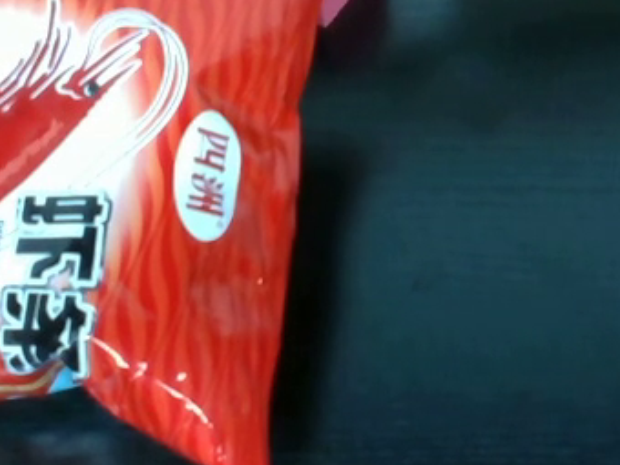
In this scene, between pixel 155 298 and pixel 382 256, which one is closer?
pixel 155 298

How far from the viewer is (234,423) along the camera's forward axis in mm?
292

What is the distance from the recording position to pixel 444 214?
352 millimetres

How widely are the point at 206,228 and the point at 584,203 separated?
0.124m

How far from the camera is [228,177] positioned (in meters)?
0.301

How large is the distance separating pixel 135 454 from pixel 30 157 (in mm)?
97

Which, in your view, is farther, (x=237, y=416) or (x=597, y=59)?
(x=597, y=59)

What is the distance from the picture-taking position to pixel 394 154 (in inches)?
14.36

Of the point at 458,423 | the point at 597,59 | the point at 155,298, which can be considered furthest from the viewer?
the point at 597,59

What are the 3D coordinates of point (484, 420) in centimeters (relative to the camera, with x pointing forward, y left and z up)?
(32.0, -5.1, -5.5)

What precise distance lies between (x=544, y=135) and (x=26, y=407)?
0.612ft

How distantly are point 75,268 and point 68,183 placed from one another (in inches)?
0.95

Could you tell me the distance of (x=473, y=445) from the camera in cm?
31.7

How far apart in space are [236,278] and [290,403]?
5.4cm

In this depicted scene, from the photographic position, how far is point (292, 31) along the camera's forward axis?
315mm

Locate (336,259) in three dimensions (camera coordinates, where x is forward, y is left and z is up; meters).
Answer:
(0.351, -0.008, -0.009)

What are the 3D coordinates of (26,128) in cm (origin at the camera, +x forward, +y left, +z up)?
(30.3, 7.7, 2.8)

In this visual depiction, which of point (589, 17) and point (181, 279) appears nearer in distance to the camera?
point (181, 279)

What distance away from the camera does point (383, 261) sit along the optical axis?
1.142 ft

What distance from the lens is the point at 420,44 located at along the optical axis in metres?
0.382

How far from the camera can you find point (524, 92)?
36.6 centimetres

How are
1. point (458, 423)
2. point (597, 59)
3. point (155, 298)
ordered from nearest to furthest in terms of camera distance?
point (155, 298) < point (458, 423) < point (597, 59)

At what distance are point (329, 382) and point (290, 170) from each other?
66 mm
